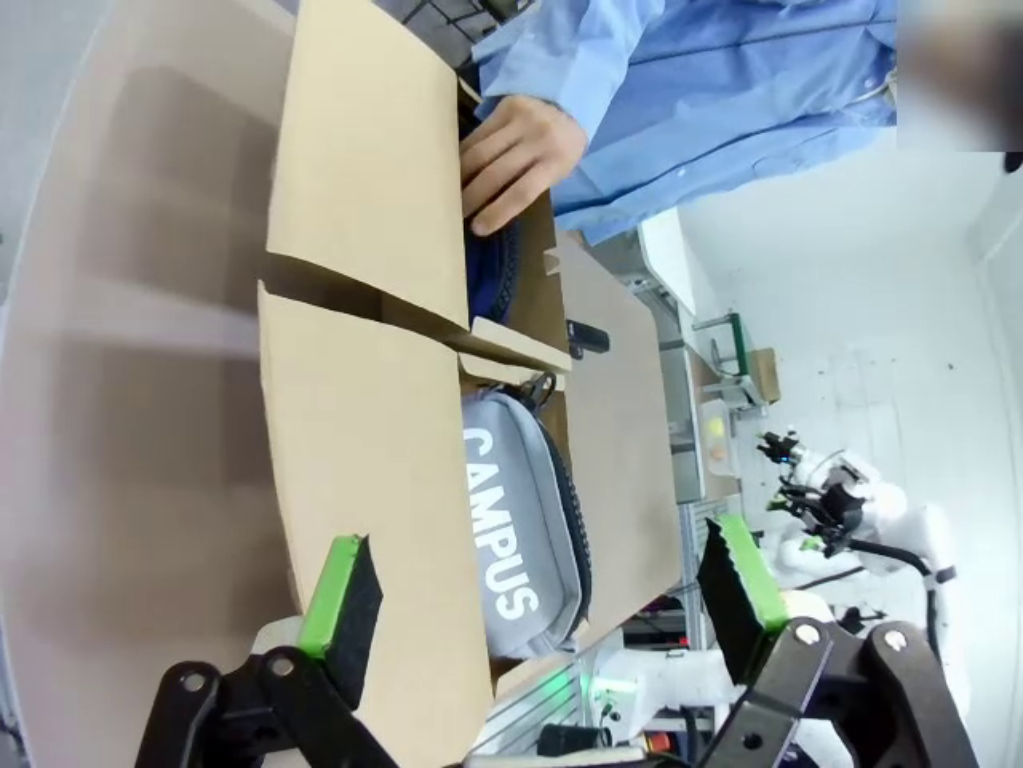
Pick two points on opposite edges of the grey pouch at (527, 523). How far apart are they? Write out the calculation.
Real span ≈ 18.8 cm
Edge pixels: (511, 395), (545, 655)
Span in pixels = √((545 - 511)² + (655 - 395)²) = 262 px
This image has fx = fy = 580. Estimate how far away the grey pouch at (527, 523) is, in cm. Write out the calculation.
Depth = focal length × real span / span in pixels = 580 × 18.8 / 262 = 41.6 cm
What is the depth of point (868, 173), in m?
2.293
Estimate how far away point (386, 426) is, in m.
0.285
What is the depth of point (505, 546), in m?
0.400
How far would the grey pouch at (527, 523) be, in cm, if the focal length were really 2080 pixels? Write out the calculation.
Depth = focal length × real span / span in pixels = 2080 × 18.8 / 262 = 149.3 cm
